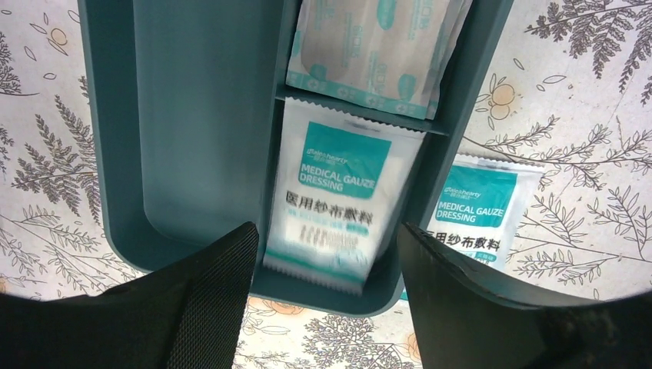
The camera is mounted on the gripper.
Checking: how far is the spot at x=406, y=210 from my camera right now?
The camera is 0.174 metres from the spot at x=406, y=210.
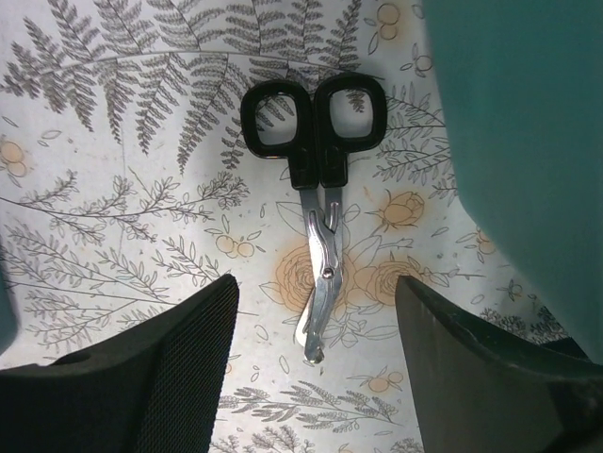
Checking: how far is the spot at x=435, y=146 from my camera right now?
The camera is 0.180 metres from the spot at x=435, y=146.
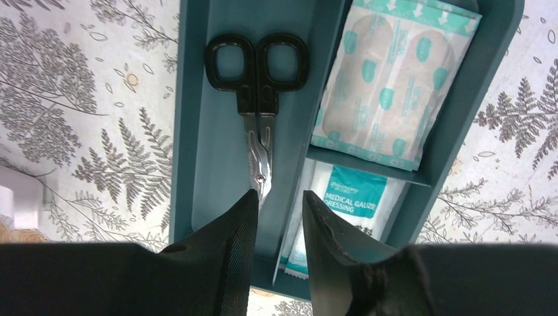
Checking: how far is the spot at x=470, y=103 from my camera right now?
The camera is 0.142 metres from the spot at x=470, y=103.
